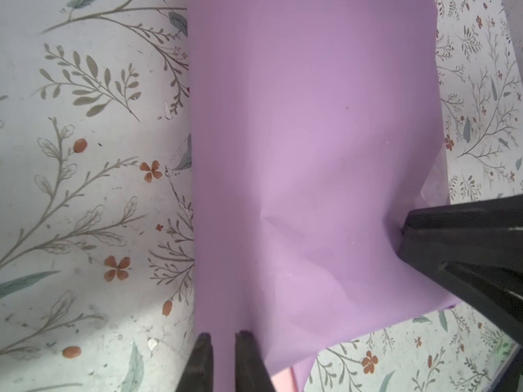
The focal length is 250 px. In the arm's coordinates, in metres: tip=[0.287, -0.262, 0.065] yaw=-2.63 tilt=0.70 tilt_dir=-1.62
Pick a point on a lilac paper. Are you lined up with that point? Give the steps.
Lilac paper: at (318, 124)
Spot straight below the gripper: (181, 304)
Offset right in the image: about 0.035 m
Offset up in the image: about 0.080 m
Image right, in the arm's axes = (cos(yaw), sin(yaw)) = (cos(-2.63), sin(-2.63)) = (-0.872, -0.490)
Image up, in the arm's axes = (-sin(yaw), cos(yaw)) = (0.490, -0.872)
Move = offset right * image right + offset up * image up = 0.035 * (-0.872, -0.490) + 0.080 * (0.490, -0.872) = (0.009, -0.087) m
New position = tip + move = (0.287, -0.262) + (0.009, -0.087) = (0.296, -0.349) m
Length of the move = sqrt(0.009^2 + (-0.087)^2) = 0.087 m
Lined up (within 0.02 m)? 0.087 >= 0.02, so no
